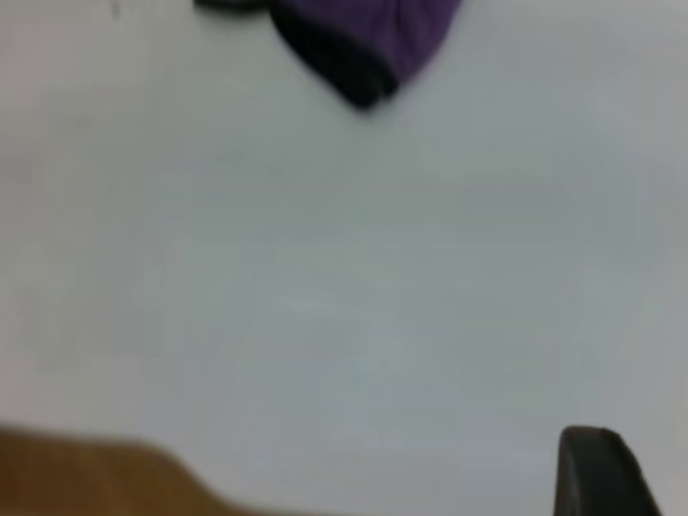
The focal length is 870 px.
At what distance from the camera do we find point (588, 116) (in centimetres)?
51.5

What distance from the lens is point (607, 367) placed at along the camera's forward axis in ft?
1.533

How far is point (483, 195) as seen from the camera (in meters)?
0.502

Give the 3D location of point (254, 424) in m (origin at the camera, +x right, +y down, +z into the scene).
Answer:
(-0.047, 0.089, 0.465)

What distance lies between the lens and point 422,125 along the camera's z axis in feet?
1.697

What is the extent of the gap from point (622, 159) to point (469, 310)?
0.129 metres

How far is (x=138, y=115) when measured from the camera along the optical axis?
0.525 meters

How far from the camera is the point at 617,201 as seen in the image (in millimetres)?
498

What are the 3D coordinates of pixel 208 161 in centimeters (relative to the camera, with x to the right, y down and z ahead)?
(-8.0, -5.7, 51.4)

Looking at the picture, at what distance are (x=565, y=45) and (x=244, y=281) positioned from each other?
0.242 meters

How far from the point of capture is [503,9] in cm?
54.0

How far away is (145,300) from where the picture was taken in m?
0.490

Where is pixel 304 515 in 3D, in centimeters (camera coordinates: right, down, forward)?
(-2.0, 13.2, 44.9)

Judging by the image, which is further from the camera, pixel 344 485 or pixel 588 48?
pixel 588 48

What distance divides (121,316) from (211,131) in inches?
4.78

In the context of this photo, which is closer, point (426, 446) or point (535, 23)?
point (426, 446)

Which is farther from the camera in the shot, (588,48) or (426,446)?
(588,48)

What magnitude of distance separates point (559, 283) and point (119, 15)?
31.4cm

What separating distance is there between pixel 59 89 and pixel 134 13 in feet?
0.219

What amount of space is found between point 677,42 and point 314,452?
12.85 inches

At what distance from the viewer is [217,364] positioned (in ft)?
1.563
